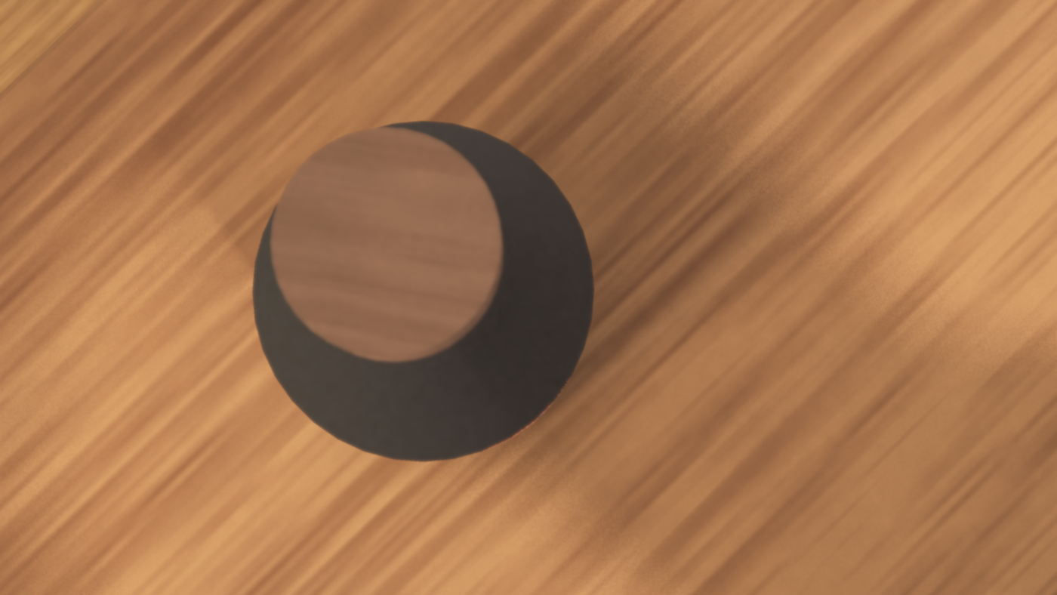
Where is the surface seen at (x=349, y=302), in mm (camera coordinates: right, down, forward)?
(-23, 1, 266)

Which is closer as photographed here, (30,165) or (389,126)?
(389,126)

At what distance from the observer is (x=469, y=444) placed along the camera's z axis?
0.352m

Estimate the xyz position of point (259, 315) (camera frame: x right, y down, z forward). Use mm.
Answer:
(-47, 3, 355)

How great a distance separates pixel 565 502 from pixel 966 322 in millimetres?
107

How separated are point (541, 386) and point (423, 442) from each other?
22 millimetres

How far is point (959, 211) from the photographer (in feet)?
1.636

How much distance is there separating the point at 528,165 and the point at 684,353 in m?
0.150

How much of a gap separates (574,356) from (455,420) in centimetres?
2.7

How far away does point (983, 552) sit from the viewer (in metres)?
0.493

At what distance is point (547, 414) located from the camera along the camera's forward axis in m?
0.495

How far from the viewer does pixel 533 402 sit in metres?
0.351

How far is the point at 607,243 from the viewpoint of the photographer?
0.498m

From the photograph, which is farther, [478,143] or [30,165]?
[30,165]

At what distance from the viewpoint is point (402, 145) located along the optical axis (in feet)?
0.876

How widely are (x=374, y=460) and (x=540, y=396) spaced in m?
0.150

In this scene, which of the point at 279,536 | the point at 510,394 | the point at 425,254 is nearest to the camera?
the point at 425,254

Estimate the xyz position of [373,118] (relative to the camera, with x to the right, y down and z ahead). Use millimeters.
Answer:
(-38, -44, 500)

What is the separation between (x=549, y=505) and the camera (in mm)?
494

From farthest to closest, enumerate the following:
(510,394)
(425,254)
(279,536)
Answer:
(279,536) > (510,394) > (425,254)

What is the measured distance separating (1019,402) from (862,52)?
0.093 metres

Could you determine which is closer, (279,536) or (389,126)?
(389,126)

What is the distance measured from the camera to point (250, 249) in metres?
0.498
